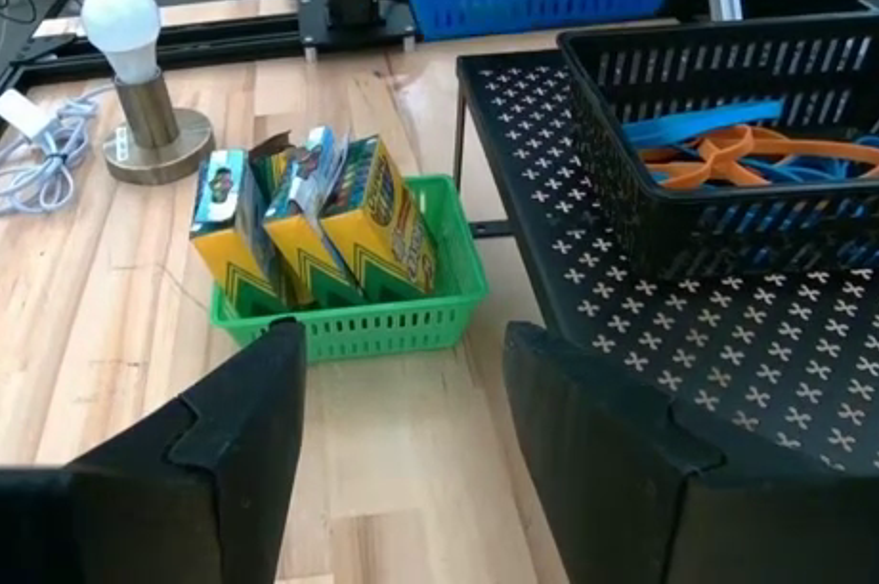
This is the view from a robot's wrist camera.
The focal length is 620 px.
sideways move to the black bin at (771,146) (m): 0.19 to the right
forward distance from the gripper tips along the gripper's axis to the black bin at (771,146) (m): 0.19
